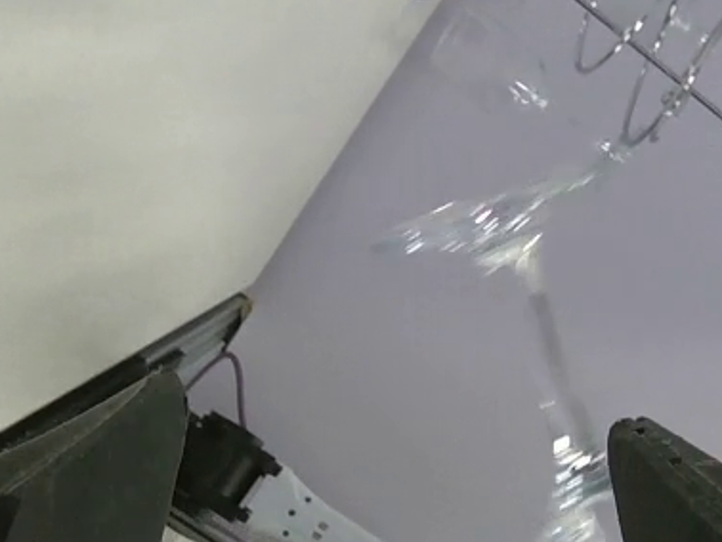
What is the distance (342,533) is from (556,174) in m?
0.491

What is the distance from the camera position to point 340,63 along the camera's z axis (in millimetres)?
629

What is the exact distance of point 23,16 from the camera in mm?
244

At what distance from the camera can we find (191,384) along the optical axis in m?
0.988

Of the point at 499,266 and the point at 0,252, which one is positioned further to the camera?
the point at 499,266

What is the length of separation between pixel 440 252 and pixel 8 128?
686 mm

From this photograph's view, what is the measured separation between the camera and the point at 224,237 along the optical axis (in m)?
0.656

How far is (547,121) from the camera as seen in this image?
0.881 meters

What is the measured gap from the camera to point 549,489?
3.086ft

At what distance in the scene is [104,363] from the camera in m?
0.564

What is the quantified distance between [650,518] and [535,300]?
0.813 meters

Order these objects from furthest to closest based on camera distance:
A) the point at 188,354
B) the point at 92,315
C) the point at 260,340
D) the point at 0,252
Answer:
1. the point at 260,340
2. the point at 188,354
3. the point at 92,315
4. the point at 0,252

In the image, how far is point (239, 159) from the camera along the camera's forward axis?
547 mm

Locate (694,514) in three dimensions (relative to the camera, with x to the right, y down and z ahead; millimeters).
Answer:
(45, 33, 95)

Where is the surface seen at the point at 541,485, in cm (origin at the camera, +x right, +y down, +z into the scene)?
(23.5, 28.0, 94.2)

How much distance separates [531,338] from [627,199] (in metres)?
0.204

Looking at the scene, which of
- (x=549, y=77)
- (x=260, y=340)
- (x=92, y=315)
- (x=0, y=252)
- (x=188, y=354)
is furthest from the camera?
(x=260, y=340)

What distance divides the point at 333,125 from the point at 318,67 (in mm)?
183

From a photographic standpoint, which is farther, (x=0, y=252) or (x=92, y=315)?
(x=92, y=315)

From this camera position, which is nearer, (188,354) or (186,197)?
(186,197)

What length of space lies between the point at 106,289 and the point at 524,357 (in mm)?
588

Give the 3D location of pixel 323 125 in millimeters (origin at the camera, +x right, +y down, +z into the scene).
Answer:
(-34, -136, 725)

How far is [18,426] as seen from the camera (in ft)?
1.584
